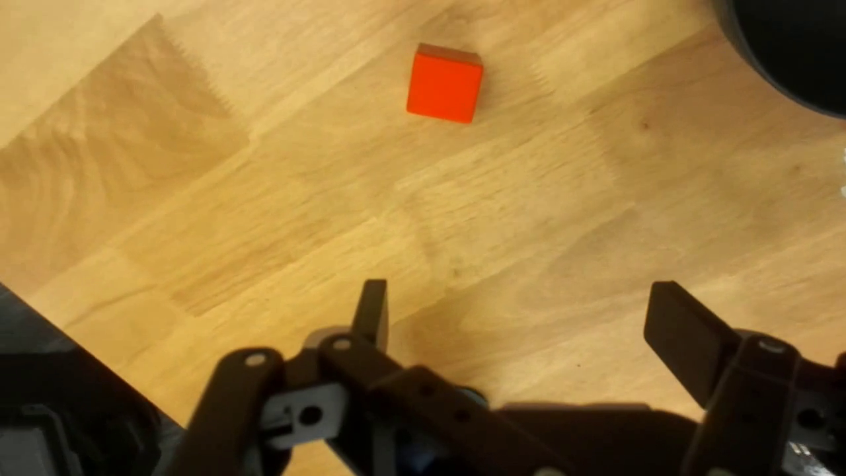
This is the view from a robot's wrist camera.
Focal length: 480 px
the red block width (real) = 34 mm
